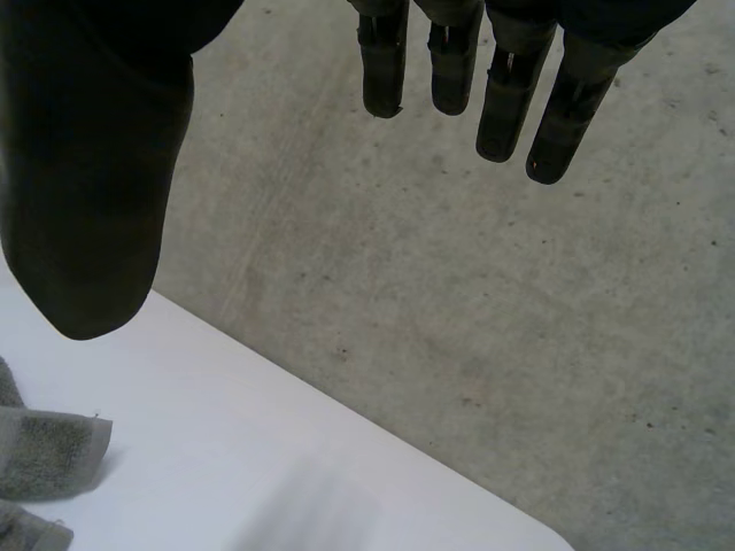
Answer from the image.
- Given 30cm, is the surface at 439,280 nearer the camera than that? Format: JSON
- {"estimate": false}
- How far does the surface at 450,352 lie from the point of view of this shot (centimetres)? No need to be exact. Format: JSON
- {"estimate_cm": 68}
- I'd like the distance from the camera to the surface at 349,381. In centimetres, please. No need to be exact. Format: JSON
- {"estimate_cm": 72}
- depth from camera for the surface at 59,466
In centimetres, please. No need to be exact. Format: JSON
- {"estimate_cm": 34}
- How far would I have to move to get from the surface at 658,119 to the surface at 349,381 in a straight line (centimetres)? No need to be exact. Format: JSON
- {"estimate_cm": 57}
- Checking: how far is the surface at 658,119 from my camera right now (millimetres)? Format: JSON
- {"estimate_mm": 584}
